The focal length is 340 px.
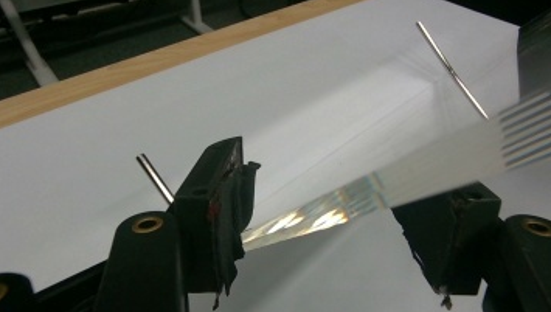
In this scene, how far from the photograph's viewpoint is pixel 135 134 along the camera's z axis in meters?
0.289

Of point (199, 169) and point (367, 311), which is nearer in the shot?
point (199, 169)

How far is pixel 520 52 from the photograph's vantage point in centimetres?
41.4

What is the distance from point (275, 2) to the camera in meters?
2.160

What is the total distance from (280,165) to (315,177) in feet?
0.098

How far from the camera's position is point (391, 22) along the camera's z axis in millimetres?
469

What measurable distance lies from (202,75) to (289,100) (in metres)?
0.100

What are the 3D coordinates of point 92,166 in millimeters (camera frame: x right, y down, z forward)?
(-139, 8, 261)

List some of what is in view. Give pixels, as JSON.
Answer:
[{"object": "sheet", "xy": [326, 218]}]

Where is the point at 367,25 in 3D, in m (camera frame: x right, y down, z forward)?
(0.127, -0.180, 0.458)

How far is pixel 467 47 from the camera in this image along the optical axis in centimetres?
42.0

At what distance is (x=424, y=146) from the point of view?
0.926 ft

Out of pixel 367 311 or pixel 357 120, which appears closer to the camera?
pixel 367 311

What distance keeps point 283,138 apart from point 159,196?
0.109 meters

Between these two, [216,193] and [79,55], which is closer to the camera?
[216,193]

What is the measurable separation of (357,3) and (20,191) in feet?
1.602

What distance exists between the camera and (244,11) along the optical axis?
204.1 cm

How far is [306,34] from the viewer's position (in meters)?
0.432
